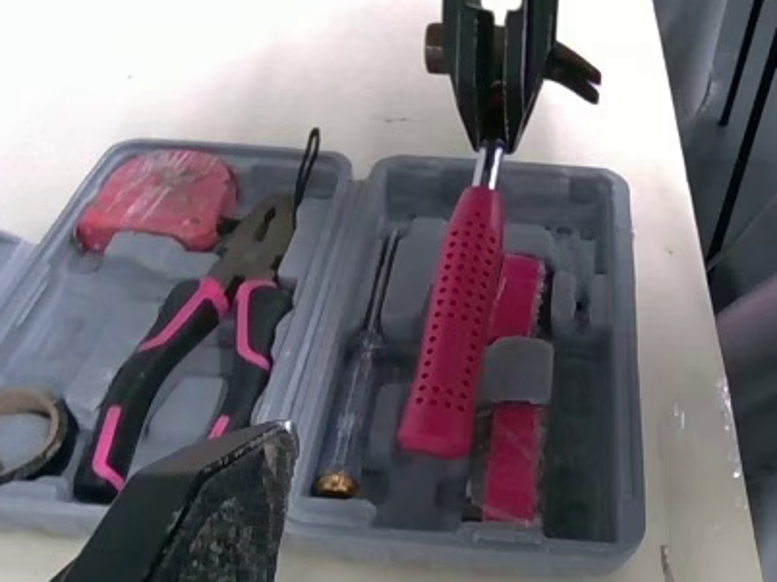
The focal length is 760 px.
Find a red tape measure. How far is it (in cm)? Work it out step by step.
Location: (157, 198)
Endpoints: (91, 202), (236, 200)
Size in pixels = √((236 − 91)² + (202 − 200)²) = 145 px
Actual size ≈ 6.3 cm
Distance from the camera = focal length × actual size / size in pixels = 760 × 6.3 / 145 = 33.0 cm
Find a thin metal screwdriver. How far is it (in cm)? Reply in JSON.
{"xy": [362, 341], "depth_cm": 27.7}
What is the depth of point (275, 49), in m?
0.44
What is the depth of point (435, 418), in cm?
23.2
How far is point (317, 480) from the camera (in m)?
0.24
